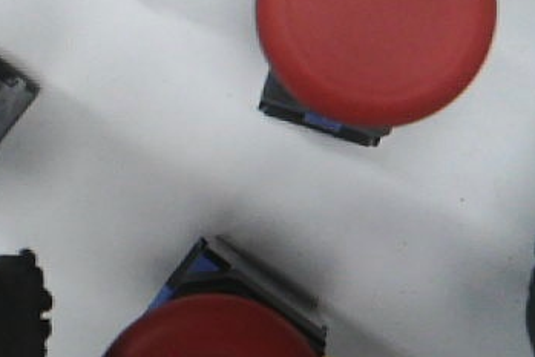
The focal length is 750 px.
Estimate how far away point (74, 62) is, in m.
0.19
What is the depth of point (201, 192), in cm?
18.9
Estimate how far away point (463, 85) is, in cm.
11.8
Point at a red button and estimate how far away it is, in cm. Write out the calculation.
Pixel: (374, 8)
Edge pixels: (256, 8), (495, 8)
Span in the image = 495 − 256 = 239 px
Actual span ≈ 3.8 cm
Distance from the camera = focal length × actual span / span in the image = 750 × 3.8 / 239 = 11.9 cm
